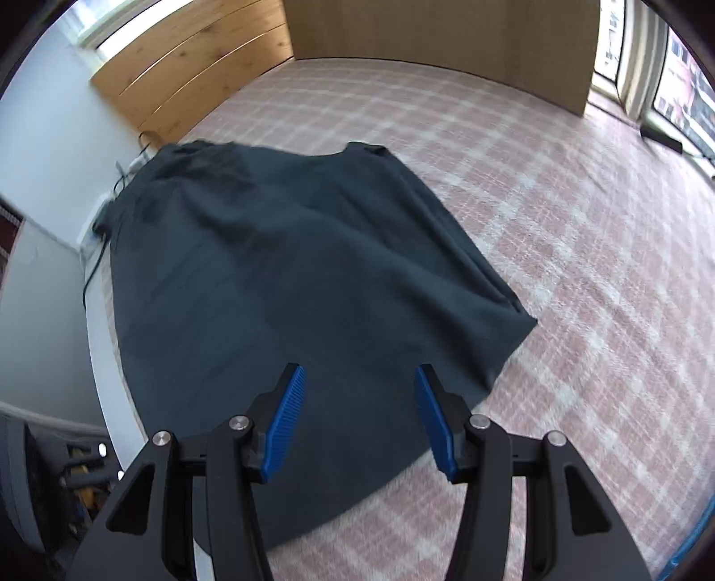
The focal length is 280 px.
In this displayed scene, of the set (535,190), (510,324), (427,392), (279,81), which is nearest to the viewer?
(427,392)

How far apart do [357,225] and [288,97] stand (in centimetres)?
34.4

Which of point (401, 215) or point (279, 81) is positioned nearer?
point (401, 215)

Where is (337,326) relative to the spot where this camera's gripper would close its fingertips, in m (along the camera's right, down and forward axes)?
(-0.012, -0.022, 0.022)

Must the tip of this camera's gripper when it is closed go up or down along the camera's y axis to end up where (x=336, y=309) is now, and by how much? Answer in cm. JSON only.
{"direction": "up", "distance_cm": 3.1}

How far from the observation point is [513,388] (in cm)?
13.7

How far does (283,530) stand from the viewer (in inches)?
4.59

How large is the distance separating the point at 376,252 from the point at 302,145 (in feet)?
0.67

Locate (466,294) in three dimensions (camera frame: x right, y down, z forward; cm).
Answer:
(5.7, -0.2, 13.7)

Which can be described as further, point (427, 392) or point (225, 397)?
point (225, 397)

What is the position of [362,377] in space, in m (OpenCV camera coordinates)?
(0.002, 0.041, 0.140)

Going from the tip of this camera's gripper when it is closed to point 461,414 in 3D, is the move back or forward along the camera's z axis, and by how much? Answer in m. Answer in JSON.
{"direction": "back", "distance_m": 0.050}

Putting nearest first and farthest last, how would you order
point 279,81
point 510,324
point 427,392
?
point 427,392
point 510,324
point 279,81

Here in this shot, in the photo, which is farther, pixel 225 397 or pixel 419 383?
pixel 225 397

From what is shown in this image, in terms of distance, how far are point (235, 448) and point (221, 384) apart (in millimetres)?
112

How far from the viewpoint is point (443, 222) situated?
15.4 cm

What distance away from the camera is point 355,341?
0.15 metres

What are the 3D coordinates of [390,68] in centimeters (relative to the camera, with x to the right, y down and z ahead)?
(4.8, -34.3, 30.0)

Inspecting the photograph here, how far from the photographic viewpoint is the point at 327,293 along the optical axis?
0.16m

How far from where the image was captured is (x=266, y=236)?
0.592 feet

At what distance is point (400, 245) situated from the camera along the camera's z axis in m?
0.16

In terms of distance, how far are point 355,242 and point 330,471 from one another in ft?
0.43

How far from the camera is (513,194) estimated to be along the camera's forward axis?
7.10 inches

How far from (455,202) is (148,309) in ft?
0.90

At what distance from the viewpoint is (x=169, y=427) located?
0.515 ft

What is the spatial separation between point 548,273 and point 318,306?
152 mm

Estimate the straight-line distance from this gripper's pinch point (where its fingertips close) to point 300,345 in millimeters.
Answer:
44
